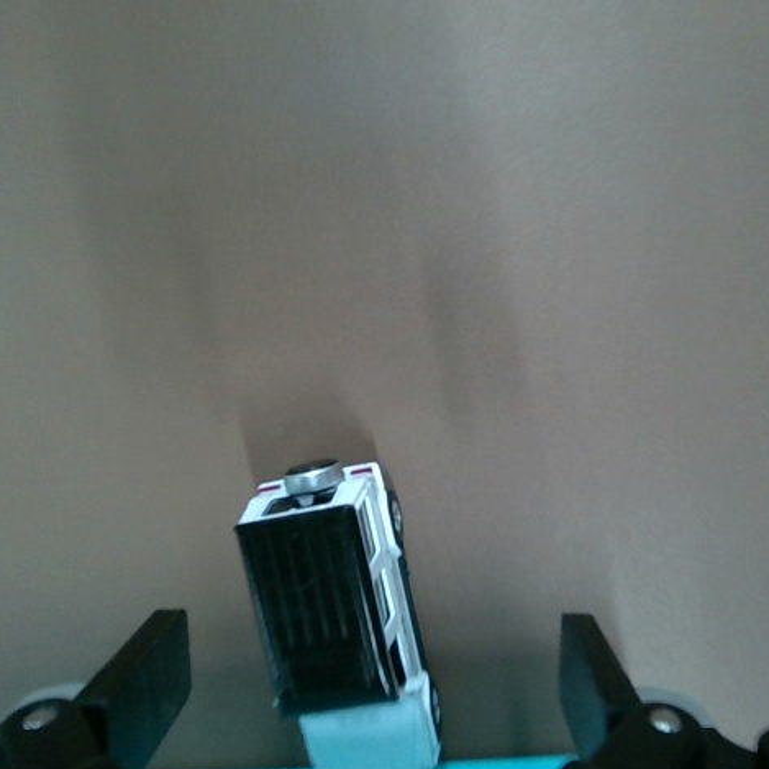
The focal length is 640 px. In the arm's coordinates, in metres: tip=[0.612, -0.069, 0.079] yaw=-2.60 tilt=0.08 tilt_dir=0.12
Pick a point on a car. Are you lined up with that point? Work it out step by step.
Car: pixel (322, 528)
Spot straight below the gripper: (401, 554)
Error right in the image ≈ -0.021 m
Error up in the image ≈ 0.018 m
Image right, in the arm's axes = (cos(yaw), sin(yaw)) = (cos(-2.60), sin(-2.60)) = (-0.857, -0.516)
Image up, in the arm's axes = (-sin(yaw), cos(yaw)) = (0.516, -0.857)
Move = error right * image right + error up * image up = -0.021 * (-0.857, -0.516) + 0.018 * (0.516, -0.857) = (0.027, -0.005) m
New position = tip + move = (0.612, -0.069) + (0.027, -0.005) = (0.639, -0.074) m
Length of the move = sqrt(0.027^2 + (-0.005)^2) = 0.027 m
Lined up (within 0.02 m)? 0.027 >= 0.02, so no
